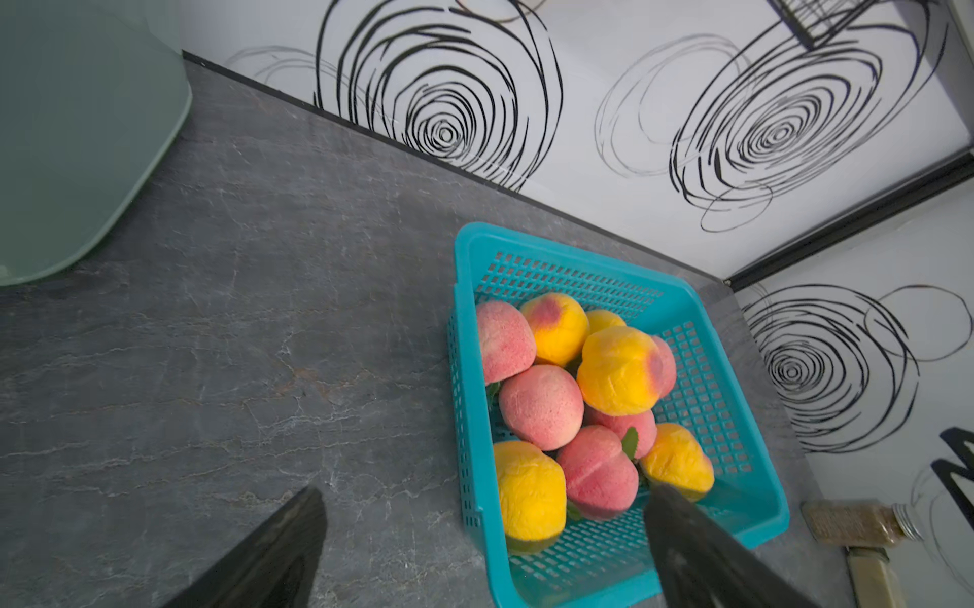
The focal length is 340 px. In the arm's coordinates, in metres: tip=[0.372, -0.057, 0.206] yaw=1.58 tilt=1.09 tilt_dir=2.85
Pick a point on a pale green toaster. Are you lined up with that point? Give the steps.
Pale green toaster: at (79, 157)
Where the gripper would land if lowered straight down: (342, 516)
Gap right in the image ≈ -0.193 m
Gap up in the image ≈ 0.164 m
Image right, in the arm's axes = (cos(yaw), sin(yaw)) = (cos(1.58), sin(1.58)) = (-0.009, 1.000)
Image up, in the arm's axes = (-sin(yaw), cos(yaw)) = (-1.000, -0.009)
Move = gap right · image right + gap up · image up = -0.193 · (-0.009, 1.000) + 0.164 · (-1.000, -0.009) = (-0.162, -0.194) m
Target = tip + move = (0.372, -0.057) + (-0.162, -0.194) = (0.210, -0.251) m
Distance to move = √((-0.162)² + (-0.194)²) = 0.253 m
Lined up (within 0.02 m)? 0.253 ≥ 0.02, so no
